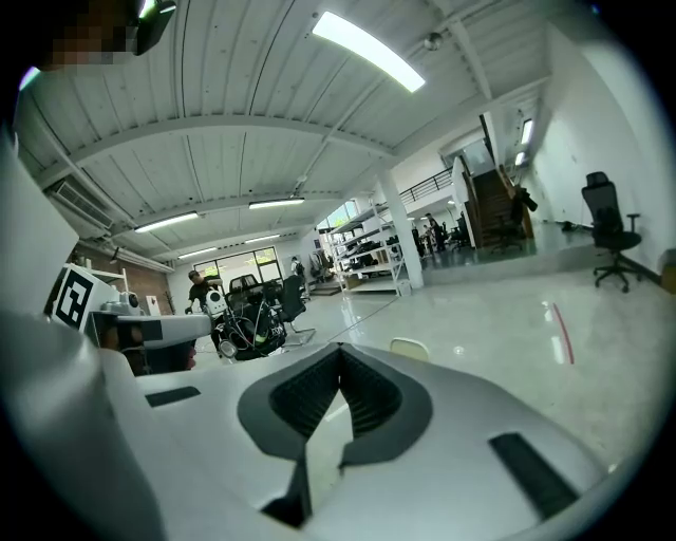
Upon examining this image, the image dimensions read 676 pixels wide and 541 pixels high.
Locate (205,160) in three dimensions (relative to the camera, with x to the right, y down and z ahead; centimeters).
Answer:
(-186.0, -150.2, 158.1)

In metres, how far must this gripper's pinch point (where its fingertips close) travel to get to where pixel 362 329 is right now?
2.169

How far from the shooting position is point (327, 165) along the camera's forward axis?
2.845 m

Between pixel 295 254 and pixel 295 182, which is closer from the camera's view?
pixel 295 182

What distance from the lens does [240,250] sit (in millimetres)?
5058

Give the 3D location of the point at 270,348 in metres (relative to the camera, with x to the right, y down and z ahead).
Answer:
(-0.607, 0.724, 1.279)

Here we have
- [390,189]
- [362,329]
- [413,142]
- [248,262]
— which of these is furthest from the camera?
[248,262]

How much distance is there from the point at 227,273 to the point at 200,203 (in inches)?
117.91

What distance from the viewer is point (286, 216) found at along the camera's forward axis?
4706 mm

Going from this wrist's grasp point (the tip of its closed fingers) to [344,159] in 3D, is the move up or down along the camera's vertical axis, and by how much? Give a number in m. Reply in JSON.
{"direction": "up", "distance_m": 2.178}

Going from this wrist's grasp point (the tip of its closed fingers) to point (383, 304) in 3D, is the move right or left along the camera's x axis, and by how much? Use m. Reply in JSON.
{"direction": "right", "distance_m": 0.825}

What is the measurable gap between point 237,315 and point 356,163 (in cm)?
344.5

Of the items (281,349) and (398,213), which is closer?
(281,349)

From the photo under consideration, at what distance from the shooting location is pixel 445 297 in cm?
217.1

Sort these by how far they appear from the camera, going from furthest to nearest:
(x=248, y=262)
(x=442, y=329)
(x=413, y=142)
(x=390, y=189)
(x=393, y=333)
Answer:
1. (x=248, y=262)
2. (x=390, y=189)
3. (x=413, y=142)
4. (x=393, y=333)
5. (x=442, y=329)

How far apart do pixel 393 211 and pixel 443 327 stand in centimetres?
244.7

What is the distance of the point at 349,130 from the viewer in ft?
6.619

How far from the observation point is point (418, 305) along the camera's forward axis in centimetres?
223.3

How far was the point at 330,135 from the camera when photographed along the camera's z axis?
70.43 inches

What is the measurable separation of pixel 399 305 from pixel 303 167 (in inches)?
118.73

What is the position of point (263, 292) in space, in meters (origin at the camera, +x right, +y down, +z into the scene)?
(-0.894, 0.294, 1.783)

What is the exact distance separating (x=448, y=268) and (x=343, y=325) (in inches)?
85.51

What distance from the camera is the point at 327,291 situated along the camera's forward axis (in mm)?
5489

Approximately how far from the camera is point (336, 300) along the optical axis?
13.914 feet

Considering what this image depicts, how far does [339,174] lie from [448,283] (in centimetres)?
323.8

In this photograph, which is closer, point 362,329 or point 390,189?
point 362,329

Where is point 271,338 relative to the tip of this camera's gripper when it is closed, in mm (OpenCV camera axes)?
(-637, 635, 1294)
